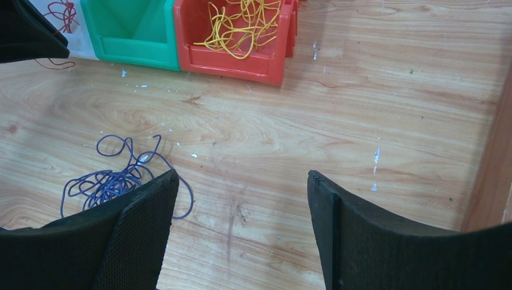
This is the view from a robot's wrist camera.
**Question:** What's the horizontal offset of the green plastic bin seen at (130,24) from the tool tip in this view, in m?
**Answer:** Maybe 0.166 metres to the left.

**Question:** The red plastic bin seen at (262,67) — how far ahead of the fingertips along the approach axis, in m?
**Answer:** 0.150 metres or so.

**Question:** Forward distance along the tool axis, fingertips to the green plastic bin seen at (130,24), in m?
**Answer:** About 0.276 metres.

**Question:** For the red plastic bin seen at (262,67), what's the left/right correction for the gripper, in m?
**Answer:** 0.014 metres to the right or so.

